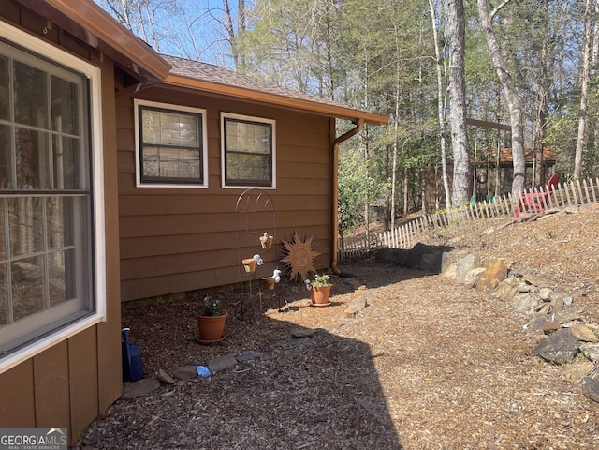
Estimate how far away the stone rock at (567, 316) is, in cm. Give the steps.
Endpoints: (555, 318), (583, 311)
True size ≈ 26.5 cm
Apparent size = √((583 − 555)² + (318 − 311)²) = 29 px
Focal length ≈ 420 px
Distance = focal length × true size / apparent size = 420 × 26.5 / 29 = 383.8 cm
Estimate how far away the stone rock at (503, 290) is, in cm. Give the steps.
Endpoints: (513, 281), (496, 298)
True size ≈ 30.1 cm
Apparent size = √((513 − 496)² + (298 − 281)²) = 24 px
Distance = focal length × true size / apparent size = 420 × 30.1 / 24 = 526.8 cm
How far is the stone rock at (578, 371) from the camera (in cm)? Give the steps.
Endpoints: (564, 368), (595, 368)
True size ≈ 22.6 cm
Apparent size = 595 − 564 = 31 px
Distance = focal length × true size / apparent size = 420 × 22.6 / 31 = 306.2 cm
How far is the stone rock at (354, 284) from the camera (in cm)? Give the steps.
Endpoints: (345, 278), (363, 289)
True size ≈ 33.8 cm
Apparent size = √((363 − 345)² + (289 − 278)²) = 21 px
Distance = focal length × true size / apparent size = 420 × 33.8 / 21 = 676.0 cm
